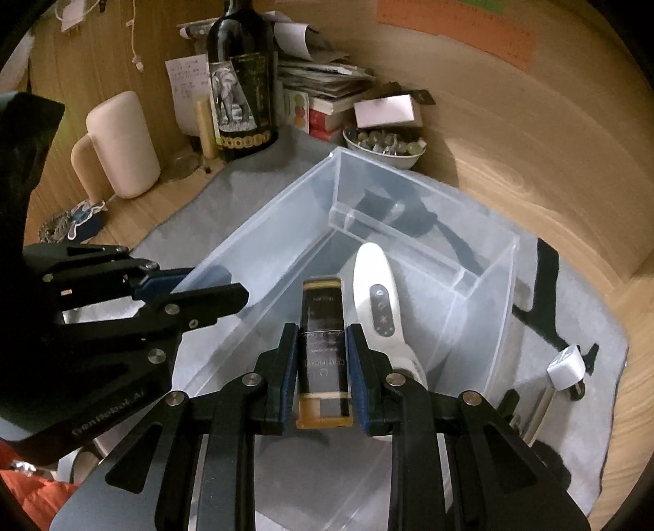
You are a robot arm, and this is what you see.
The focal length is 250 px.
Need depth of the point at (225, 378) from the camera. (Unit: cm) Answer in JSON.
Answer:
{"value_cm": 15.5}
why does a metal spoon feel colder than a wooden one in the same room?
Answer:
Metal conducts heat away from your hand faster than wood does.
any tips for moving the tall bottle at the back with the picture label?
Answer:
Grip the body firmly, keep it upright.
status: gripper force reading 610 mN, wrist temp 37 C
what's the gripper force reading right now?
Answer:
610 mN
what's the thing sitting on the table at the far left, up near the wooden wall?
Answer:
It's a pale pink or off-white mug with a big handle, lying on its side or tilted in view.
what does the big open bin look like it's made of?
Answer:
It looks like translucent plastic.
